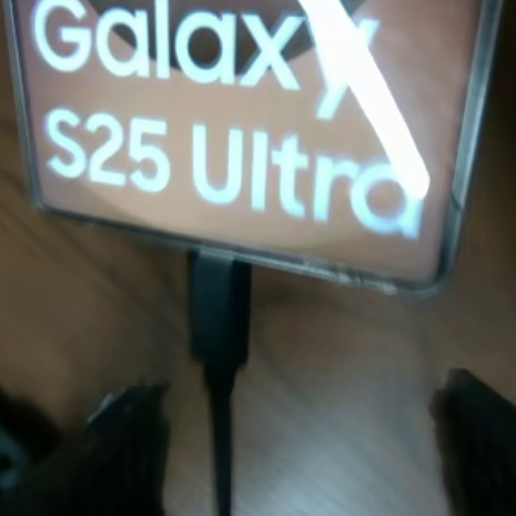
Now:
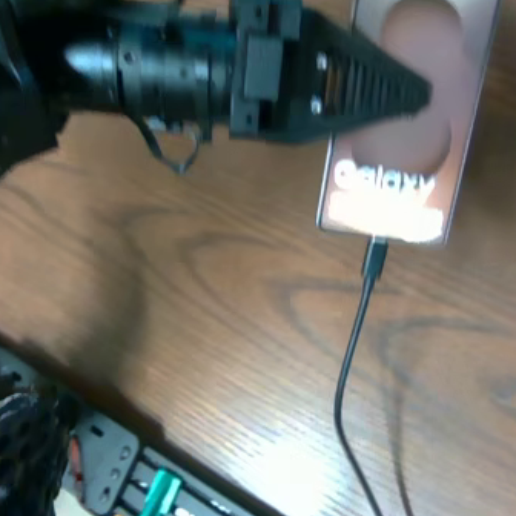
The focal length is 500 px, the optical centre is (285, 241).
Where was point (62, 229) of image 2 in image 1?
[73, 246]
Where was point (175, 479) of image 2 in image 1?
out of view
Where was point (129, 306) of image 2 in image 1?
[164, 375]
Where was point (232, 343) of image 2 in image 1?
[313, 459]
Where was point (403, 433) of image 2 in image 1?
out of view
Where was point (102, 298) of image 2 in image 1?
[126, 356]
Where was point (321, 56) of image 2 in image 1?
out of view
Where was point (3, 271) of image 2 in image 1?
out of view
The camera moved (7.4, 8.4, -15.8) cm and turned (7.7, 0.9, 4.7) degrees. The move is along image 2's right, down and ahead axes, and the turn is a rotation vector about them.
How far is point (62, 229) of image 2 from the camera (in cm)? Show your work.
Match in image 1: (73, 246)
Lens distortion: small
Corrected for the turn = (73, 246) rotated by (-7.7, -0.9, -4.7) degrees = (65, 332)
Shift in y = 332 - 229 = 103 px
Pixels from centre = 332 - 241 = 91 px
Depth = (focal length · move down - pixels from centre · move ahead) / shift = (500 · 8.4 - 91 · (-15.8)) / 103 = (4200 - (-1437.8)) / 103 = 5637.8 / 103 = 54.7 cm
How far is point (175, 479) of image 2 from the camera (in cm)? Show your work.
Match in image 1: out of view, so can't triangulate
Depth by eye ≈ 40.2 cm
